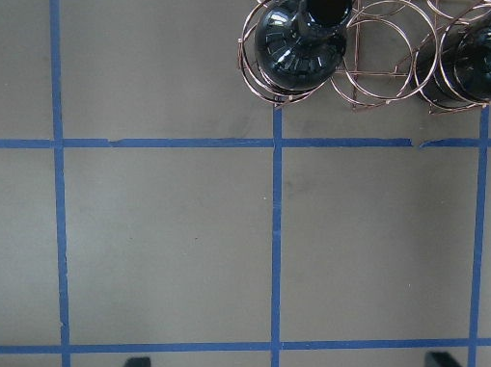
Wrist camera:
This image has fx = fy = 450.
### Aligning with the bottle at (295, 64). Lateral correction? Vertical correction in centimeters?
You'd go 2.0 cm right and 14.3 cm up.

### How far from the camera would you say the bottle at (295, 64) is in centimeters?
The depth is 33.0 cm.

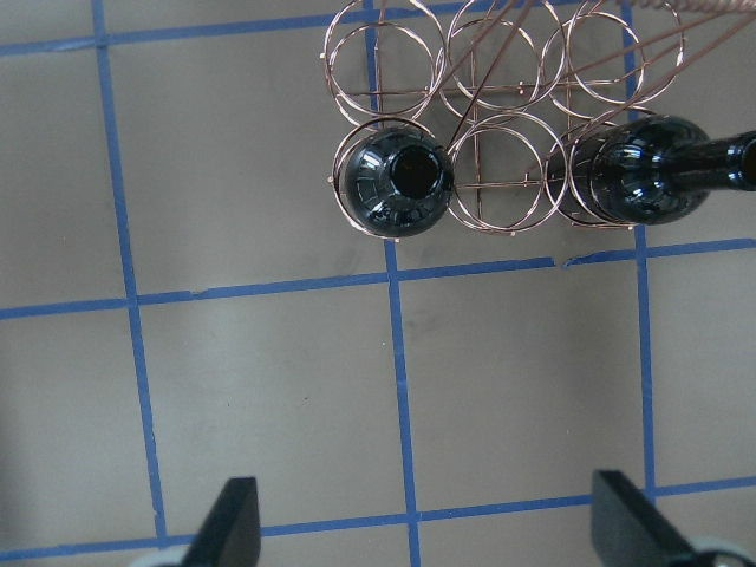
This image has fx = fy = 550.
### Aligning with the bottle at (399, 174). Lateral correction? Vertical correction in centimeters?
You'd go 0.3 cm left and 10.1 cm up.

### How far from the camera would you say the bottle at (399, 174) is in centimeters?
The depth is 25.7 cm.

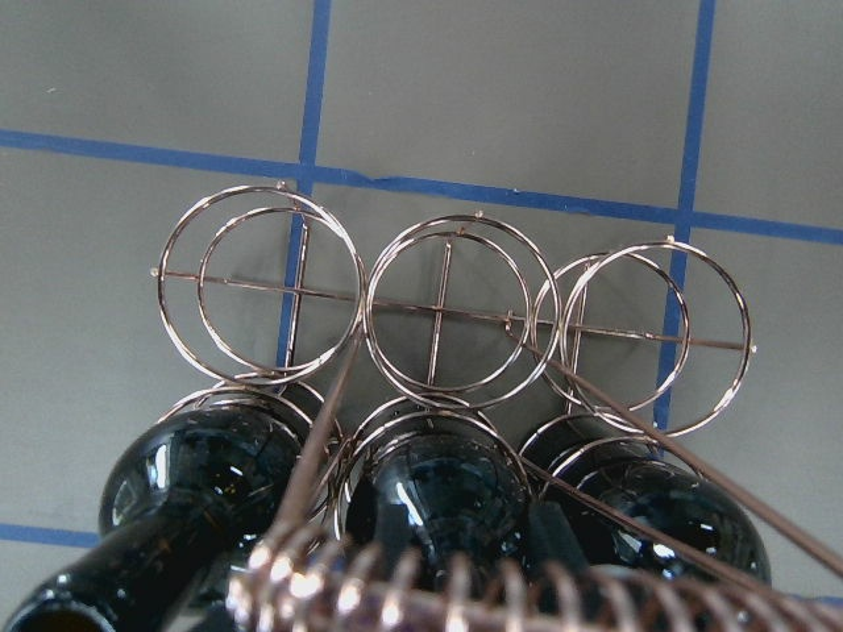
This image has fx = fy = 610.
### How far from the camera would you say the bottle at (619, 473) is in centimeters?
The depth is 26.5 cm.

